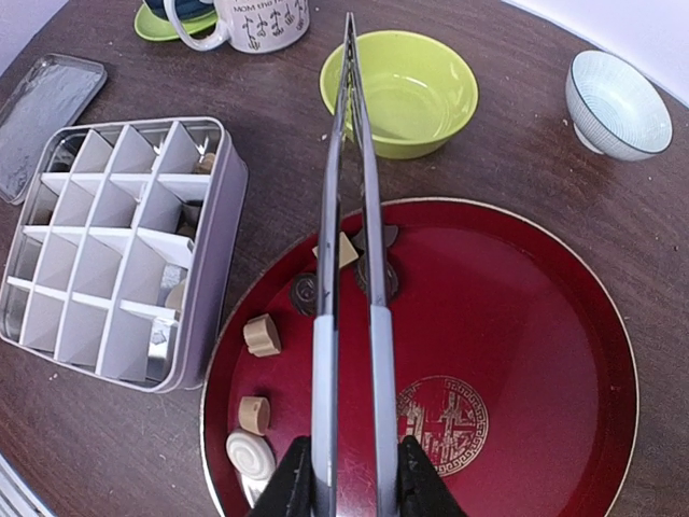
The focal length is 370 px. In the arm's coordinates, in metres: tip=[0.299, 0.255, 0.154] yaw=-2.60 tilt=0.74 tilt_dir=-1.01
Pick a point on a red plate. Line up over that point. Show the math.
Red plate: at (518, 399)
Where the gripper would land: (361, 409)
Gap right in the image ≈ 0.110 m
Gap up in the image ≈ -0.002 m
Image right, in the arm's axes = (cos(yaw), sin(yaw)) = (cos(-2.60), sin(-2.60)) = (-0.857, -0.516)
Image up, in the arm's axes = (-sin(yaw), cos(yaw)) = (0.516, -0.857)
Move = gap right × image right + gap up × image up = 0.110 × (-0.857, -0.516) + (-0.002) × (0.516, -0.857) = (-0.095, -0.055) m
Goal = tip + move = (0.299, 0.255) + (-0.095, -0.055) = (0.204, 0.200) m
Distance to move = √((-0.095)² + (-0.055)²) = 0.110 m
Already lined up (within 0.02 m)? 0.110 ≥ 0.02, so no
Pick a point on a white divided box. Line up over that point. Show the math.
White divided box: at (106, 241)
Where the gripper would land: (361, 409)
Gap right in the image ≈ -0.173 m
Gap up in the image ≈ 0.104 m
Image right, in the arm's axes = (cos(yaw), sin(yaw)) = (cos(-2.60), sin(-2.60)) = (-0.857, -0.516)
Image up, in the arm's axes = (-sin(yaw), cos(yaw)) = (0.516, -0.857)
Move = gap right × image right + gap up × image up = -0.173 × (-0.857, -0.516) + 0.104 × (0.516, -0.857) = (0.202, 0.000) m
Goal = tip + move = (0.299, 0.255) + (0.202, 0.000) = (0.501, 0.255) m
Distance to move = √(0.202² + 0.000²) = 0.202 m
Already lined up (within 0.02 m)? 0.202 ≥ 0.02, so no
